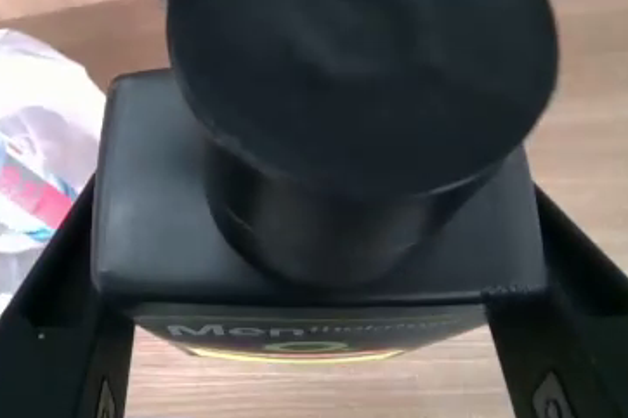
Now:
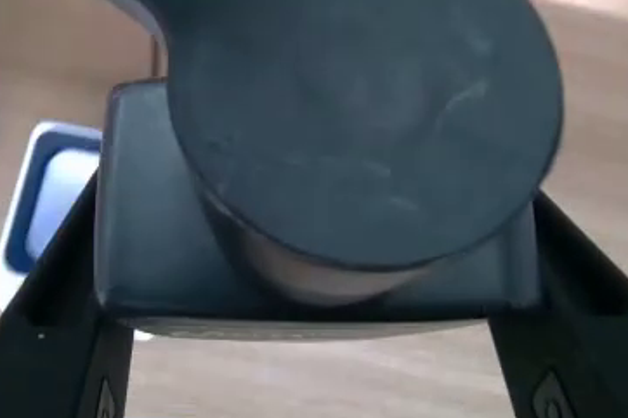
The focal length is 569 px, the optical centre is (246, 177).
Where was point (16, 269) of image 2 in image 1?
hidden
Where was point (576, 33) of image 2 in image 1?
out of view
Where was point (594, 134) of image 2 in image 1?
out of view
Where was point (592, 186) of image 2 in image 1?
out of view
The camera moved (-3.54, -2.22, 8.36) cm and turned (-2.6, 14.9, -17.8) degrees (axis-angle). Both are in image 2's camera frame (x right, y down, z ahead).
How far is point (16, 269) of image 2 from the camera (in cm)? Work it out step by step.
Same point in image 1: hidden, so can't triangulate
Depth ≈ 32.1 cm
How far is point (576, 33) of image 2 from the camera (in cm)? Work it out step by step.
Same point in image 1: out of view, so can't triangulate
Depth ≈ 48.9 cm
